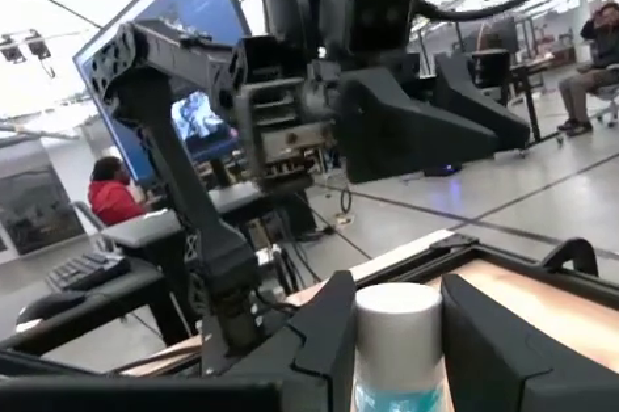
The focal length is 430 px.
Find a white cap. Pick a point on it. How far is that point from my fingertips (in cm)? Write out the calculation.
Where the fingertips would meet: pixel (398, 289), depth ≈ 10.9 cm
White cap: pixel (399, 307), depth ≈ 9.7 cm
Forward = object depth - fingertip depth = 9.7 - 10.9 = -1.2 cm
Right of the fingertips ≈ -0.1 cm
Down from the fingertips ≈ 0.2 cm
Distance = √(forward² + right² + down²) = √((-1.2)² + (-0.1)² + 0.2²) = 1.2 cm
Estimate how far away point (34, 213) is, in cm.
507.7
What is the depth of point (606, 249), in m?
2.340
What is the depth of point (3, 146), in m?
4.844
